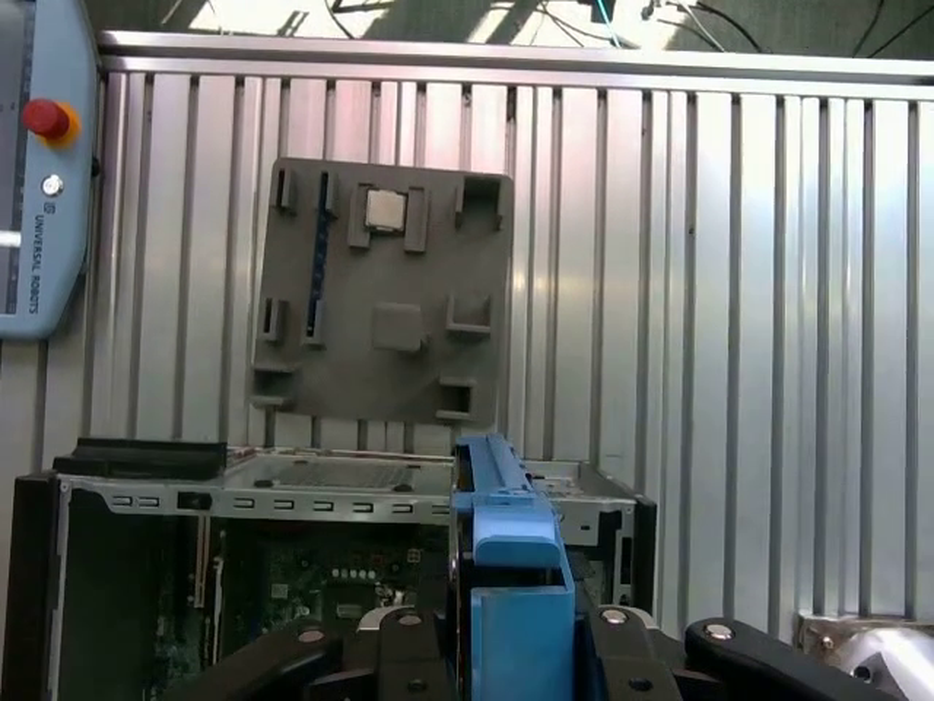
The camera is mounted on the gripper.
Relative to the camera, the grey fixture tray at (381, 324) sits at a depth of 0.353m.
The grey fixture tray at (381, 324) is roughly 0.205m across.
